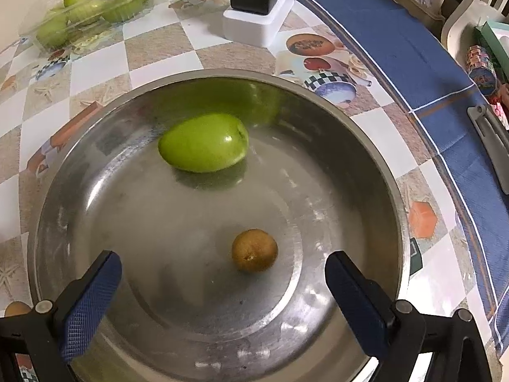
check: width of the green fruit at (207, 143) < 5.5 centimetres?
Yes.
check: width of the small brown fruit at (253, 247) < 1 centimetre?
No.
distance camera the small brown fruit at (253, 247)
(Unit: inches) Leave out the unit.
5.1
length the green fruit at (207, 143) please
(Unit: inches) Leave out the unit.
2.2
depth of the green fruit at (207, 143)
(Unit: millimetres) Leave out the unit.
146
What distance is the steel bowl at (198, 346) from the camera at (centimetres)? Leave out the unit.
13.2
